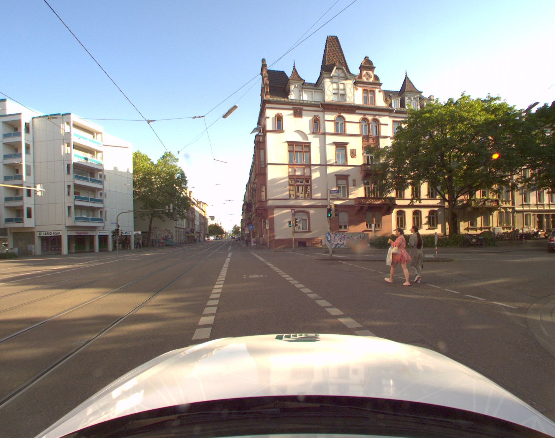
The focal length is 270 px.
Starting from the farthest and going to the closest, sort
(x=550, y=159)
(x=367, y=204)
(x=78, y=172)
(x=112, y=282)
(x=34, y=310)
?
(x=78, y=172)
(x=367, y=204)
(x=550, y=159)
(x=112, y=282)
(x=34, y=310)

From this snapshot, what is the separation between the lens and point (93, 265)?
1874 cm

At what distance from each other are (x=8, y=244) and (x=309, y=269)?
4640 centimetres

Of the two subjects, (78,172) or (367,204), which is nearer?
(367,204)

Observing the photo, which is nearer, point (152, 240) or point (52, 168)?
point (52, 168)

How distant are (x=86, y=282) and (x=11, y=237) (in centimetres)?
4047

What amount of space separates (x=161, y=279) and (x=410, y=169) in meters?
20.6

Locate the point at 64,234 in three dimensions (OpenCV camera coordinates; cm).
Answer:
(-2767, 210, 3706)

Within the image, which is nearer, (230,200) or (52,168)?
(52,168)

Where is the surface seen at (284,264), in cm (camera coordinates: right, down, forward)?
(43, 232, 1380)

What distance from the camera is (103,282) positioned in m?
10.4

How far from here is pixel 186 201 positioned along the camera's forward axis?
2250 inches

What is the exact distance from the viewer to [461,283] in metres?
7.54

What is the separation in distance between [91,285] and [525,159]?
100ft

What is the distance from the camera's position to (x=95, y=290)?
8556mm

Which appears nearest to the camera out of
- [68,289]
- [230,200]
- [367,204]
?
[68,289]

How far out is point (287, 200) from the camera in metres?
31.5

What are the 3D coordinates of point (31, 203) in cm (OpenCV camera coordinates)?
(-3227, -196, 3781)

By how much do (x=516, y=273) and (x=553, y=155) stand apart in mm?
19644

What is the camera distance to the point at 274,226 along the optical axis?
102ft

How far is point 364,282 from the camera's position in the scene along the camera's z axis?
819 centimetres

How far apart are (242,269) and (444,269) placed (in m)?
8.46

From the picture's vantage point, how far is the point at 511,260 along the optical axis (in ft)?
39.4
